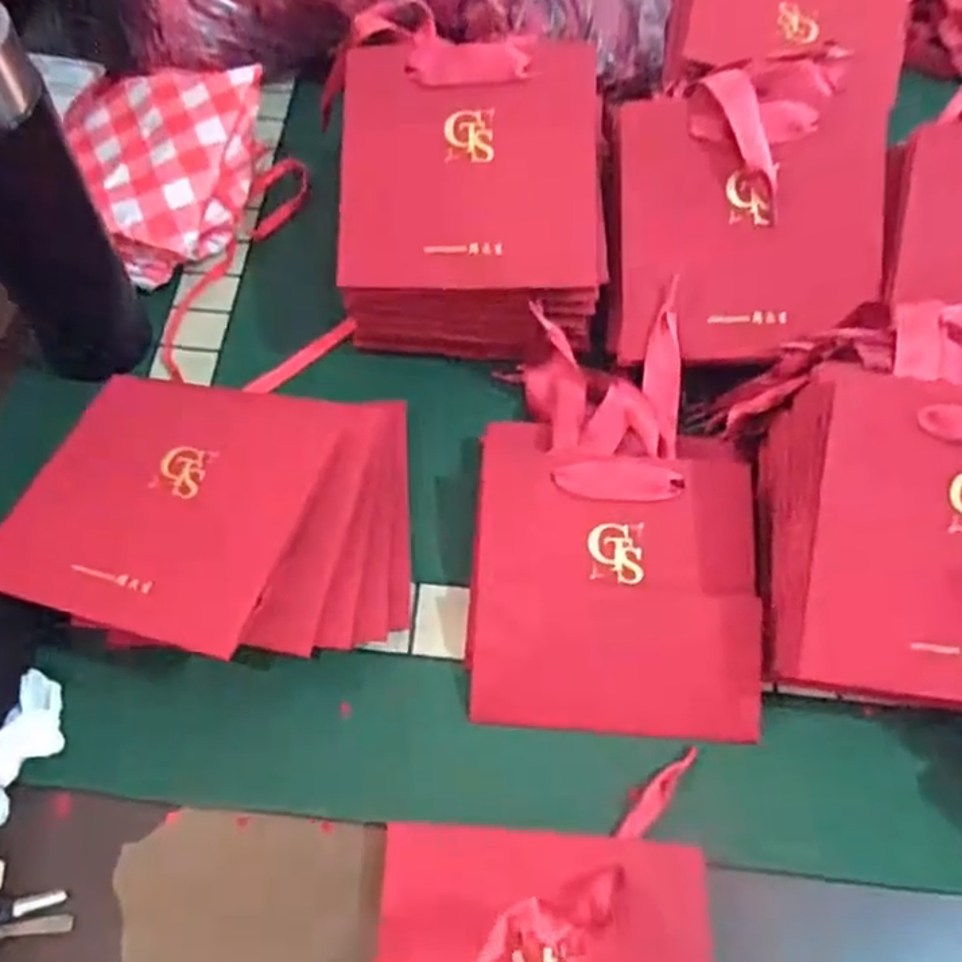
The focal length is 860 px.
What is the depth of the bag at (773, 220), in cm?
47.3
